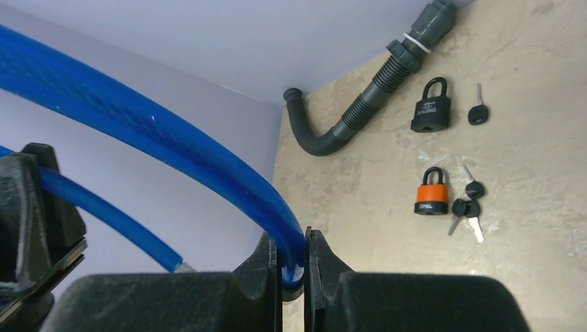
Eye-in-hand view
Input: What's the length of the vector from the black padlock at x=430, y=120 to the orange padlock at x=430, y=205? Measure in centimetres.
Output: 12.9 cm
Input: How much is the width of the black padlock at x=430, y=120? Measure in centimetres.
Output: 4.9 cm
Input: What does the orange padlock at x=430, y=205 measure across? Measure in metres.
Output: 0.040 m
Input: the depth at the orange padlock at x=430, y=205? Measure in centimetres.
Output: 42.6 cm
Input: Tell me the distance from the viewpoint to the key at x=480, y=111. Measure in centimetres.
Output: 41.4 cm
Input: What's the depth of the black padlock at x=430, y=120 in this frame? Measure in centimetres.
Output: 45.3 cm
